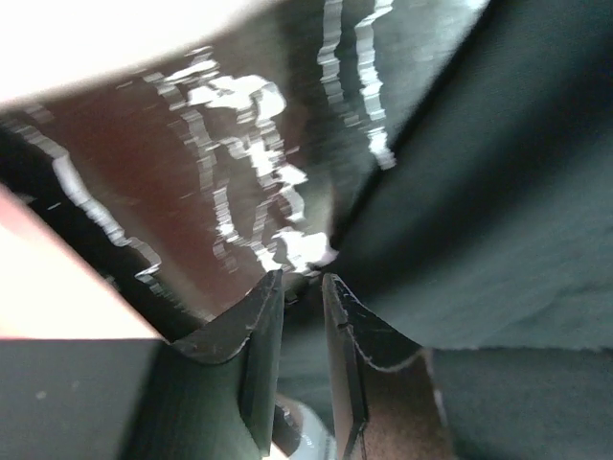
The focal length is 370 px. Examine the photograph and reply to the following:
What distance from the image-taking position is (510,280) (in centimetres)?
16.1

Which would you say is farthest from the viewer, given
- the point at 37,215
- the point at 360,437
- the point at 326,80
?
the point at 37,215

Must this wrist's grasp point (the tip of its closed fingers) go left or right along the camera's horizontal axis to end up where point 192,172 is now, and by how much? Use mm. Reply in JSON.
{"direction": "left", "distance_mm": 45}

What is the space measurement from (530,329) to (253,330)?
15.0 cm

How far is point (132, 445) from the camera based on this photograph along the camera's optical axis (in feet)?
0.109

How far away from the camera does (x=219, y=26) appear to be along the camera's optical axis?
11.8cm

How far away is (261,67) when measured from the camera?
123mm

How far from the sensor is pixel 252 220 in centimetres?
16.3

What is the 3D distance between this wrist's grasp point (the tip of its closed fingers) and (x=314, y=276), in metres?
0.029

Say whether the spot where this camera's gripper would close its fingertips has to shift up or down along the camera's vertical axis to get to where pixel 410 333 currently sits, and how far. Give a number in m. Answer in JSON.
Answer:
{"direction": "down", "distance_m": 0.032}

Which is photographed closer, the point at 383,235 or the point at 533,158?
the point at 533,158

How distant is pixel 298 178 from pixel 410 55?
5.9 cm

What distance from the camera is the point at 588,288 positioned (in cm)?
15.7

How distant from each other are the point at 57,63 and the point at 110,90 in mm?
20

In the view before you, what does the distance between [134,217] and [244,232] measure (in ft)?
0.174

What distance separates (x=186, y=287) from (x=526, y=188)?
163 millimetres

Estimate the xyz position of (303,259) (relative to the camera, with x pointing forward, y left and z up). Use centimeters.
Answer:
(17.2, 0.2, -1.2)

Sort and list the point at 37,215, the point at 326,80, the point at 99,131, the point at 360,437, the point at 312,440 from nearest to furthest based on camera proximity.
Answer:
the point at 360,437 → the point at 326,80 → the point at 99,131 → the point at 37,215 → the point at 312,440

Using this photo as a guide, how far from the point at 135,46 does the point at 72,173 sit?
7.0cm

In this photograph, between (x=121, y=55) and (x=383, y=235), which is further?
(x=383, y=235)

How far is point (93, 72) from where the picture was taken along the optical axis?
13.3cm

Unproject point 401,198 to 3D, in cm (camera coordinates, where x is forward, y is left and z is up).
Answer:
(14.5, -3.6, 1.3)

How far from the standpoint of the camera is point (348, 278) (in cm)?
17.4

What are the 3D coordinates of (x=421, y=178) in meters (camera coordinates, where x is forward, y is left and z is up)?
(0.138, -0.042, 0.020)

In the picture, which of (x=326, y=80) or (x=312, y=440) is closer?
(x=326, y=80)

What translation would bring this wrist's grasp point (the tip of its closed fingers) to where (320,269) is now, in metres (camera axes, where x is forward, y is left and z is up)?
(0.025, -0.008, 0.002)

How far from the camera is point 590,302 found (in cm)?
16.1
